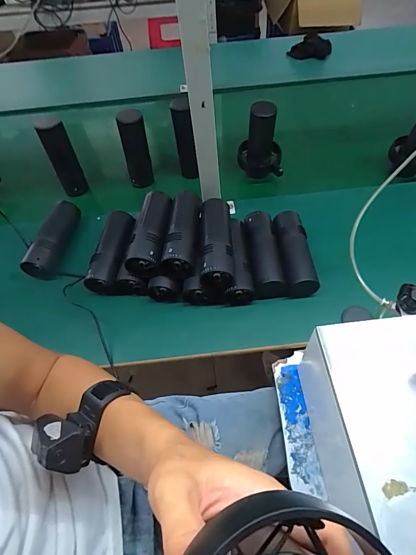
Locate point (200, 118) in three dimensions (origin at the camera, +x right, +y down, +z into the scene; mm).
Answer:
(-12, -259, 533)

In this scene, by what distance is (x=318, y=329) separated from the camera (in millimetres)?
390

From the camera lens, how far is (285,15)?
2186mm

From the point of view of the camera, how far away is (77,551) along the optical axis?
30.5 cm

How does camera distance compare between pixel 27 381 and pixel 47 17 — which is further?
pixel 47 17

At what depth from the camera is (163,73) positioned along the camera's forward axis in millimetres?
1135

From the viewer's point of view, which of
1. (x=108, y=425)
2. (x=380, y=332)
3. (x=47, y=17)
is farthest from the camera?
(x=47, y=17)

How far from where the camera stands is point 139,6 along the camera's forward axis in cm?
161.8

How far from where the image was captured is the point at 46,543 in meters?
0.298

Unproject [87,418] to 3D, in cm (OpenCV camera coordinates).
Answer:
(-10.7, 12.5, 29.8)

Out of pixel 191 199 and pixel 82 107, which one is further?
pixel 82 107

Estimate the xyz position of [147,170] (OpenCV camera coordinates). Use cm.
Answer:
(-13.6, -24.4, 75.1)

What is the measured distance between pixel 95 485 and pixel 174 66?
1.195 metres

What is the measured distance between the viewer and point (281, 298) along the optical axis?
585mm

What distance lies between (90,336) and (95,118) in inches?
33.08

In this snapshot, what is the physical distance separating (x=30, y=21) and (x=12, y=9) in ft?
0.382

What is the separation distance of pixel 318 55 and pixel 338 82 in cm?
14.7

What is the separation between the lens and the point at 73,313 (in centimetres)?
60.9

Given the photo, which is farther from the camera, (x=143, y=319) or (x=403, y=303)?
(x=143, y=319)

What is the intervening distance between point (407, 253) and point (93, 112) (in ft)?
3.363

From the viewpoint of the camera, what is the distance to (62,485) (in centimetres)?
33.1

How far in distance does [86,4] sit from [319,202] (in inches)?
68.92

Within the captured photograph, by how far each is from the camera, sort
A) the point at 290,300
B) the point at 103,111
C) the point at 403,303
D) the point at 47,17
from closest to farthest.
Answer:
1. the point at 403,303
2. the point at 290,300
3. the point at 103,111
4. the point at 47,17
